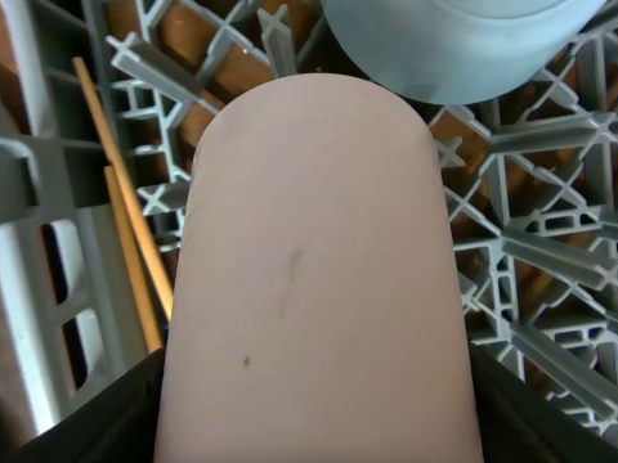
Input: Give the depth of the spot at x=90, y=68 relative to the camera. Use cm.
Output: 21.4 centimeters.
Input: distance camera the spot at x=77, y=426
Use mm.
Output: 63 millimeters.
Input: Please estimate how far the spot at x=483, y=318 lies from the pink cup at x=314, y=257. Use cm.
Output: 20.2 centimeters.
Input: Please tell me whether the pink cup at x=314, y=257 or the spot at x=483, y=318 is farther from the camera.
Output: The spot at x=483, y=318.
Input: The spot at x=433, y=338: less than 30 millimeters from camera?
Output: No.
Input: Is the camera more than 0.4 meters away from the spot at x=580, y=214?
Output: No.
